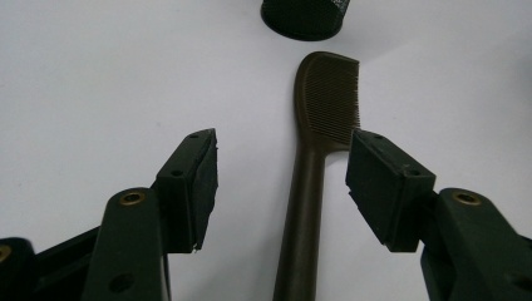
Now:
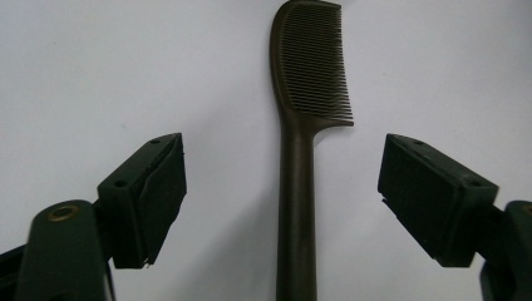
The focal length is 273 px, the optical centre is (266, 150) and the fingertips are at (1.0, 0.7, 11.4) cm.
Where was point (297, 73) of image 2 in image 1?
[318, 104]
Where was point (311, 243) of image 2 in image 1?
[315, 240]
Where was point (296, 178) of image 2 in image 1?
[307, 182]
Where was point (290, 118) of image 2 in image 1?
[307, 136]
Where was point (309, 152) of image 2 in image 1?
[320, 164]
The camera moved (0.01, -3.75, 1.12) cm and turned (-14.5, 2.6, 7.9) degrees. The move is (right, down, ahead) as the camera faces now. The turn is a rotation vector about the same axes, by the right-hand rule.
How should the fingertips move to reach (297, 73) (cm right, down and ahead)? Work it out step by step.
Match in image 1: (318, 104)
Lens distortion: small
Without the rotation = (318, 104) rotated by (14.5, -2.6, -7.9) degrees = (297, 22)
Parallax in y = 22 − 73 = -51 px
Pixels from centre = 22 − 150 = -128 px
Depth = (focal length × move down − pixels from centre × move ahead) / parallax = (273 × (-3.75) − (-128) × 1.12) / (-51) = (-1023.75 − (-143.36)) / (-51) = -880.39 / (-51) = 17.3 cm
Right of the camera = (x − centre x) × depth / focal length = (297 − 266) × 17.3 / 273 = 2.0 cm
Down from the camera = (y − centre y) × depth / focal length = (73 − 150) × 17.3 / 273 = -4.9 cm
Offset = (right, down, depth) − fingertips = (2.0, -4.9, 17.3) − (1.0, 0.7, 11.4) = (1.0, -5.6, 5.9) cm
Is that point where the fingertips would close? no
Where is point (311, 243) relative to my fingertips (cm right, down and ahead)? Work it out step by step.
Match in image 1: (315, 240)
Lens distortion: small
Without the rotation = (315, 240) rotated by (14.5, -2.6, -7.9) degrees = (307, 161)
Parallax in y = 161 − 243 = -82 px
Pixels from centre = 161 − 150 = 11 px
Depth = (focal length × move down − pixels from centre × move ahead) / parallax = (273 × (-3.75) − 11 × 1.12) / (-82) = (-1023.75 − 12.32) / (-82) = -1036.07 / (-82) = 12.6 cm
Right of the camera = (x − centre x) × depth / focal length = (311 − 266) × 12.6 / 273 = 2.1 cm
Down from the camera = (y − centre y) × depth / focal length = (243 − 150) × 12.6 / 273 = 4.3 cm
Offset = (right, down, depth) − fingertips = (2.1, 4.3, 12.6) − (1.0, 0.7, 11.4) = (1.1, 3.6, 1.2) cm
Is that point where the fingertips would close? no
